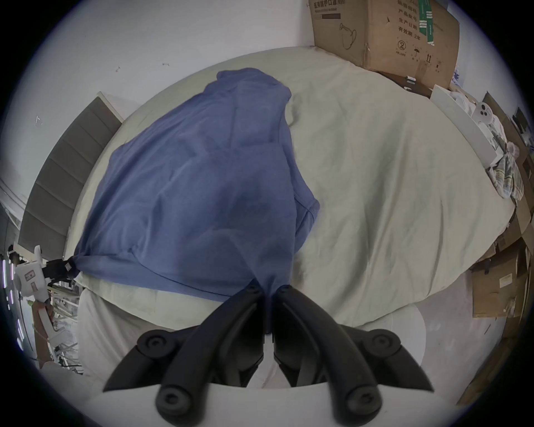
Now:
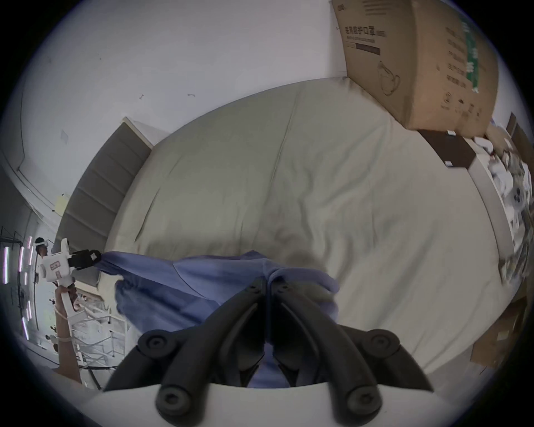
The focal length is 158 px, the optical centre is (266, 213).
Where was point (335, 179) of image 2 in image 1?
[297, 85]
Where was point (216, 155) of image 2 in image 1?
[186, 96]
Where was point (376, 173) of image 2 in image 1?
[336, 83]
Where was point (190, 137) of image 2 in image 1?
[161, 98]
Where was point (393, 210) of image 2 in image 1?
[357, 99]
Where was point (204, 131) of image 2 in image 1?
[176, 89]
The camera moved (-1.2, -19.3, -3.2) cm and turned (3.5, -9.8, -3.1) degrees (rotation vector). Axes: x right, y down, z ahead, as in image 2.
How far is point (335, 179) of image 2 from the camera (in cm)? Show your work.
Same point in image 1: (297, 85)
Lens distortion: too large to triangulate
Depth by eye ≈ 30.4 cm
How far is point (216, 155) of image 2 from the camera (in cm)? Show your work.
Same point in image 1: (186, 96)
Lens distortion: too large to triangulate
Depth by eye ≈ 50.1 cm
